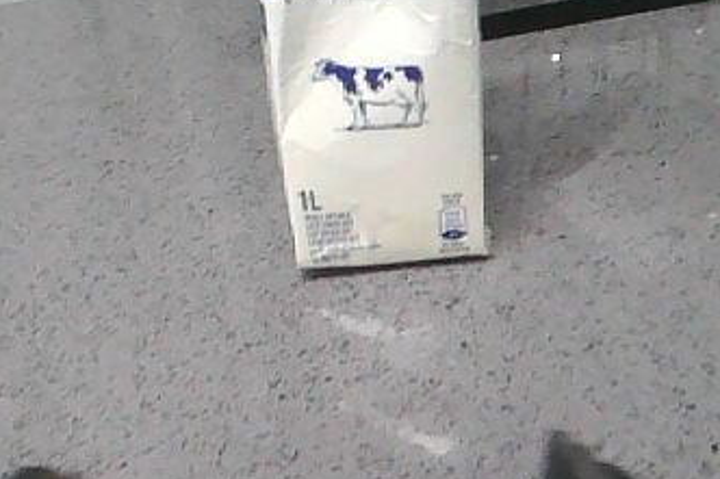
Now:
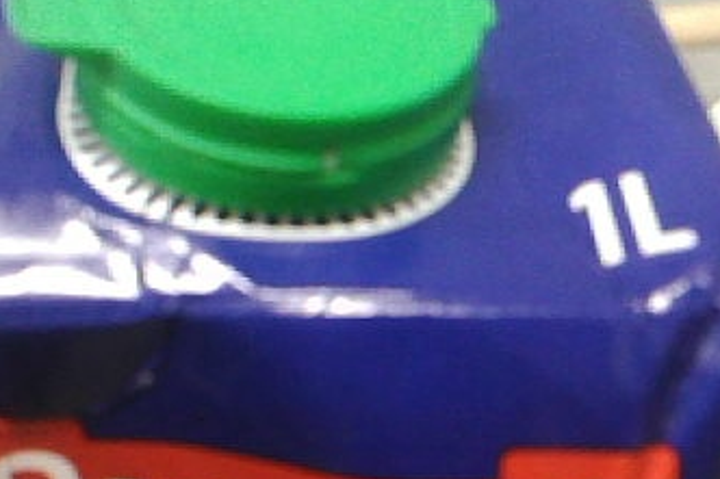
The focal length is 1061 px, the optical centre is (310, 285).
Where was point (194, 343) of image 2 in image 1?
out of view
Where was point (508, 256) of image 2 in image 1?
out of view
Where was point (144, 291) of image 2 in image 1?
out of view
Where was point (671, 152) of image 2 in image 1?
out of view
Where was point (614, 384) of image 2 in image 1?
out of view
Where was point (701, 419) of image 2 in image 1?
out of view
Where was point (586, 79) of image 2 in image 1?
out of view
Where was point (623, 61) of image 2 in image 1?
out of view
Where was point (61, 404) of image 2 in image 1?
out of view
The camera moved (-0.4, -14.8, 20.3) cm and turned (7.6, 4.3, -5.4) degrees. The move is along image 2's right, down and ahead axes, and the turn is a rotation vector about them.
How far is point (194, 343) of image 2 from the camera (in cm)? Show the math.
Match in image 1: out of view, so can't triangulate
Estimated depth ≈ 6.1 cm
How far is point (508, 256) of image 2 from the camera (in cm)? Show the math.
Match in image 1: out of view, so can't triangulate
Estimated depth ≈ 6.3 cm
